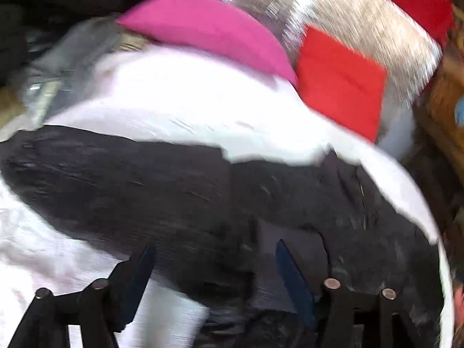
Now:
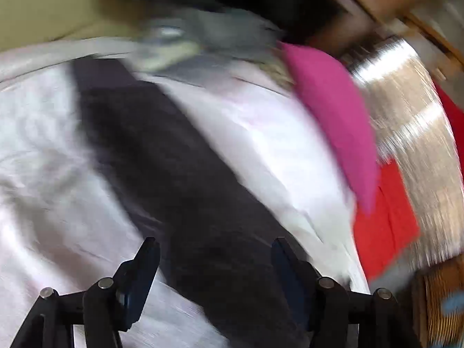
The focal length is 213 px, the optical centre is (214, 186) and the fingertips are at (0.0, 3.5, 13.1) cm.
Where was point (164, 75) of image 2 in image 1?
[51, 115]
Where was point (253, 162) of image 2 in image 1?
[149, 117]
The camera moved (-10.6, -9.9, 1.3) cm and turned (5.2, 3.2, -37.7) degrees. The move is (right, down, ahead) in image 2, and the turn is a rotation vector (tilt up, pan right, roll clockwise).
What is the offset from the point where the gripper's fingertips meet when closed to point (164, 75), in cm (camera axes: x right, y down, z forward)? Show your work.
Match in image 1: (51, 115)
Lens distortion: too large to triangulate
Estimated depth: about 27.7 cm
Right of the camera: about -7.3 cm
Down from the camera: about -16.3 cm
From the fingertips = (right, down, depth) - fingertips = (-7.3, -16.3, 27.7) - (0.0, 3.5, 13.1) = (-7.3, -19.8, 14.6) cm
Between the fingers? no
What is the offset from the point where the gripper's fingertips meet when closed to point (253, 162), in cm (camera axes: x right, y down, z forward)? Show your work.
Match in image 1: (149, 117)
Lens distortion: small
Corrected for the turn = (149, 117) rotated by (-5.2, -3.2, 37.7) degrees = (188, 108)
Parallax in x = 188 - 253 = -65 px
Pixels from centre = 188 - 214 = -26 px
Depth = (focal length * move right - pixels from centre * move ahead) / parallax = (213 * (-10.6) - (-26) * 1.3) / (-65) = (-2257.8 - (-33.8)) / (-65) = -2224 / (-65) = 34.2 cm
Right of the camera = (x - centre x) * depth / focal length = (253 - 214) * 34.2 / 213 = 6.3 cm
Down from the camera = (y - centre y) * depth / focal length = (162 - 186) * 34.2 / 213 = -3.9 cm
From the fingertips = (right, down, depth) - fingertips = (6.3, -3.9, 34.2) - (0.0, 3.5, 13.1) = (6.3, -7.4, 21.1) cm
Between the fingers? no
